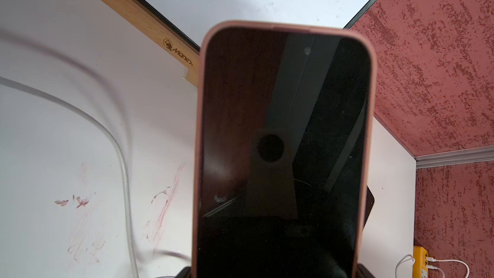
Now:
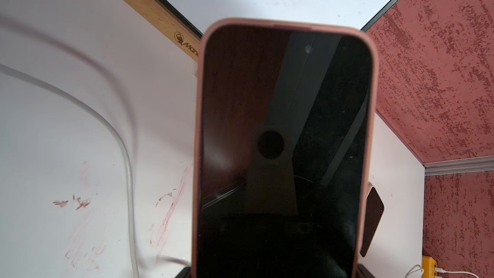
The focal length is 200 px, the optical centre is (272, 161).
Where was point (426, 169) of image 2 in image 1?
[417, 162]
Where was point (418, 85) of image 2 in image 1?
[405, 80]
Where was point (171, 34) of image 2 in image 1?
[160, 41]
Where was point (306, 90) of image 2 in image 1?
moved
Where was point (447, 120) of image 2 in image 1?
[435, 114]
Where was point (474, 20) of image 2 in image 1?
[455, 17]
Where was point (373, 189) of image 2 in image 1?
hidden
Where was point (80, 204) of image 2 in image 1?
[80, 203]
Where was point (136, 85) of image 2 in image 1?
[128, 90]
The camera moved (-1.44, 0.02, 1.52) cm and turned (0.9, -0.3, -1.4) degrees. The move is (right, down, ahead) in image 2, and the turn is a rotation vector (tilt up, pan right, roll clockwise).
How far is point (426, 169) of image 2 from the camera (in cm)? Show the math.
In image 1: (417, 162)
Lens distortion: small
With the camera's turn undone = (417, 162) rotated by (-0.9, 0.3, 1.4) degrees = (419, 169)
Parallax in x = 419 - 426 = -7 px, too small to triangulate
Depth ~ 74.2 cm
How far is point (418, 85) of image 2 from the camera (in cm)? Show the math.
In image 1: (405, 80)
Lens distortion: small, but non-square pixels can throw off triangulation
Depth ~ 48.7 cm
